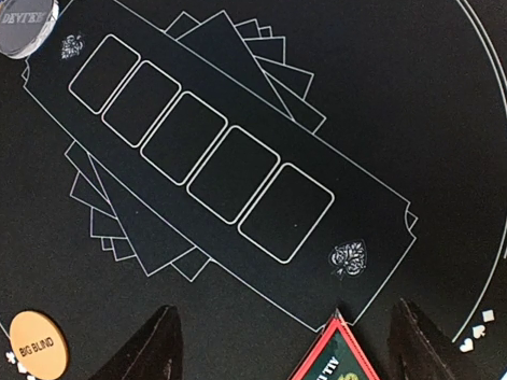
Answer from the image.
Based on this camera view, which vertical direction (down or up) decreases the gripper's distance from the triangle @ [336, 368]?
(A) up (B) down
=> B
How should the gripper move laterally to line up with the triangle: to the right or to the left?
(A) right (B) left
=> A
